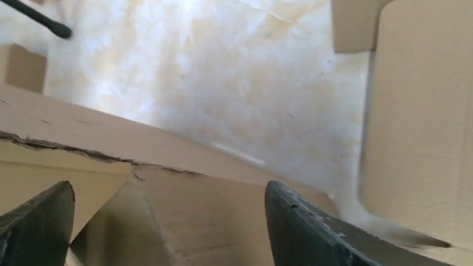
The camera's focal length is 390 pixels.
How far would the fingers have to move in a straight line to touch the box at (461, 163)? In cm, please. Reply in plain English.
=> 21.9 centimeters, roughly.
